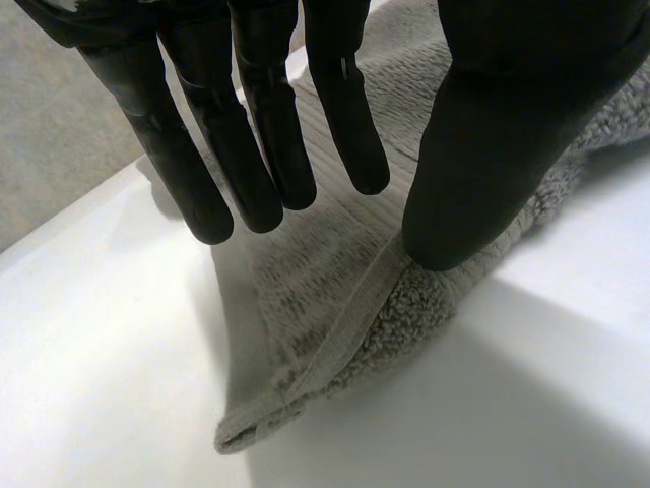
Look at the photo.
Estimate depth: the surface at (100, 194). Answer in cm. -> It's about 53.9 cm away.
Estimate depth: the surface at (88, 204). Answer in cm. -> It's about 52.4 cm away.
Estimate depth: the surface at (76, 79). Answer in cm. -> It's about 53.6 cm away.
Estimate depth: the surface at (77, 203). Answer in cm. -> It's about 56.3 cm away.
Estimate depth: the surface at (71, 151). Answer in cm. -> It's about 56.1 cm away.
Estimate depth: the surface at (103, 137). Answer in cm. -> It's about 57.3 cm away.
